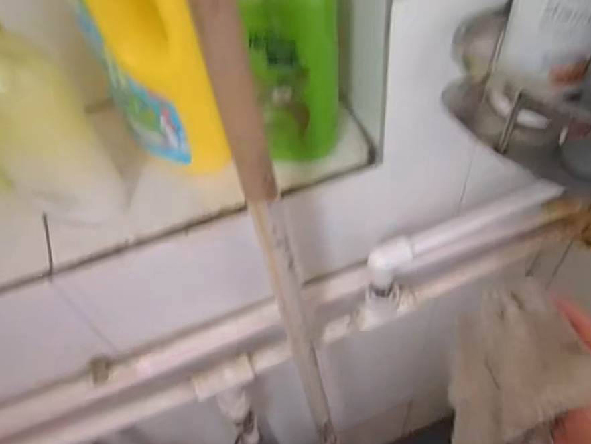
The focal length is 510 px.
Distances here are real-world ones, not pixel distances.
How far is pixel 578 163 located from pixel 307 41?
0.209 m

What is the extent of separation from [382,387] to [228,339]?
1.450ft

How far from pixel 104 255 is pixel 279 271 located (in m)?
0.150

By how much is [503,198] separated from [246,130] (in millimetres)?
353

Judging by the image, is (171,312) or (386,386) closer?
(171,312)

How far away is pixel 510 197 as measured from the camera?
55.3cm

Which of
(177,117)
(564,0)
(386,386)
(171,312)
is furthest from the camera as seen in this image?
(386,386)

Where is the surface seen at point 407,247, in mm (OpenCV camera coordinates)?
(114, 26, 509)

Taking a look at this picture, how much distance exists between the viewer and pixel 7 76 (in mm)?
350

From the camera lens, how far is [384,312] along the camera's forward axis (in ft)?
1.898

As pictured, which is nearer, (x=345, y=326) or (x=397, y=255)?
(x=397, y=255)

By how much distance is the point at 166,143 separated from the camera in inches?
17.44

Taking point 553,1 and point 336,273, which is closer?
point 553,1

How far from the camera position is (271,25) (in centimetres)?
36.4

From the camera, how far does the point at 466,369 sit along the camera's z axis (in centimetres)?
37.0

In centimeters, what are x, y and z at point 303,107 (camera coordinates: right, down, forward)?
(0.7, -9.1, 41.9)

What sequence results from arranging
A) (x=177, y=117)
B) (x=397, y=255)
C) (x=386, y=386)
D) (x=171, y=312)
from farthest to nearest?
(x=386, y=386), (x=171, y=312), (x=397, y=255), (x=177, y=117)

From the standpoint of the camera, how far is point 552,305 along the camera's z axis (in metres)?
0.347

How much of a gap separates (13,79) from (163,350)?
0.975ft

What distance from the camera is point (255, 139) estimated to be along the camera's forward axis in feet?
1.063

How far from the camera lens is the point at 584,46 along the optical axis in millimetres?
314

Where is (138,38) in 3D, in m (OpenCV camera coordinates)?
(-0.110, -0.129, 0.376)

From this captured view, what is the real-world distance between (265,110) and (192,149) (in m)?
0.071
